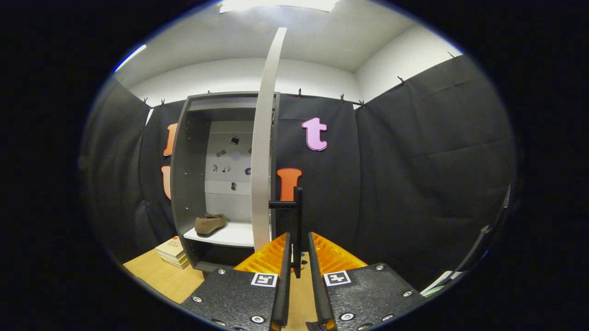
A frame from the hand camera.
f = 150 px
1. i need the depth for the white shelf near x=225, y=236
47.7 cm.
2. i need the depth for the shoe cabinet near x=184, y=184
44.7 cm.
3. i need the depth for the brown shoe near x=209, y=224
43.1 cm.
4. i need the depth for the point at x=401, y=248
61.2 cm.
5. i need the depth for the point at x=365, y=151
102.0 cm.
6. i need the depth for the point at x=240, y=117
67.4 cm.
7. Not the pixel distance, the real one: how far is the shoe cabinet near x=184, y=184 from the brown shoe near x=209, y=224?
19.5 cm.
